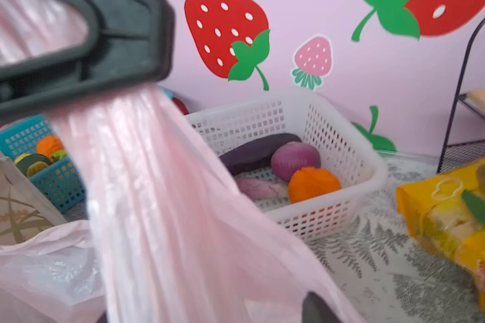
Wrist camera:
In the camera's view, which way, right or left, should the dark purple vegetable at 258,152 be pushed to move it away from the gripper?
Right
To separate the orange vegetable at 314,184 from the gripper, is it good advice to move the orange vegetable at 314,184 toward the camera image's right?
Yes
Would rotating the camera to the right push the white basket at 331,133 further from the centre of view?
No
